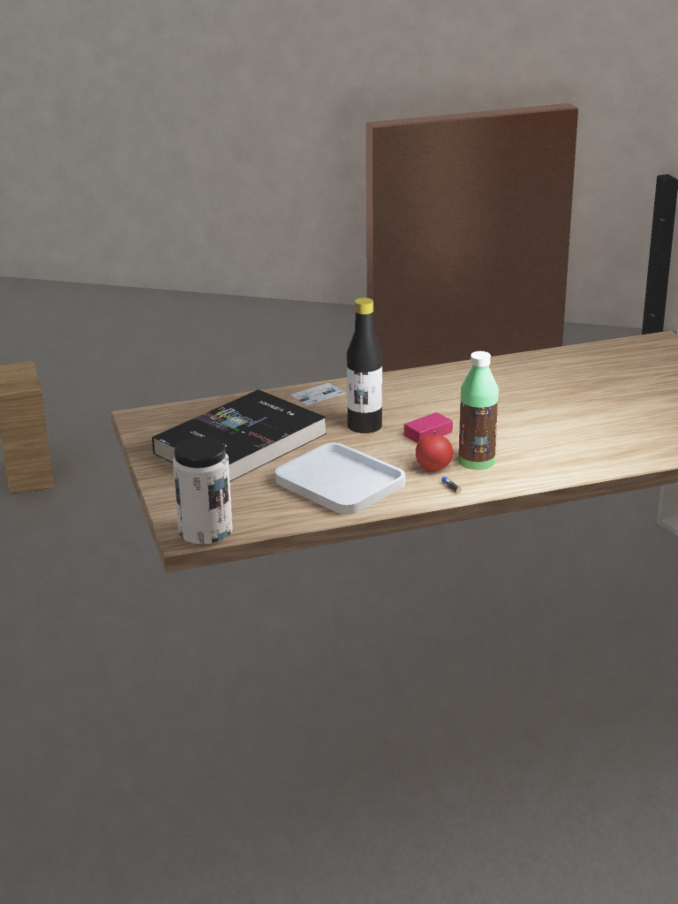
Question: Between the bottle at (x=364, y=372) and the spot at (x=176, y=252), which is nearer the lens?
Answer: bottle at (x=364, y=372)

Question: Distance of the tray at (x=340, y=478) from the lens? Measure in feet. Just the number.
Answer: 7.2

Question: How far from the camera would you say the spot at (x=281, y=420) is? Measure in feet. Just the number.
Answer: 7.6

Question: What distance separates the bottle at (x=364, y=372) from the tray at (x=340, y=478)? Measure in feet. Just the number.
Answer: 0.7

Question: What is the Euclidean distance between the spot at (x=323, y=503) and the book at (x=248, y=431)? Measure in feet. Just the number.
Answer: 0.8

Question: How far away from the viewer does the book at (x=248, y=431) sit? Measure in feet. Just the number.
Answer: 7.5

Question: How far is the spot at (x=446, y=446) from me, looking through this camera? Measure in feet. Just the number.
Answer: 7.2

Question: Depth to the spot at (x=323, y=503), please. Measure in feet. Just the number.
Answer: 6.9

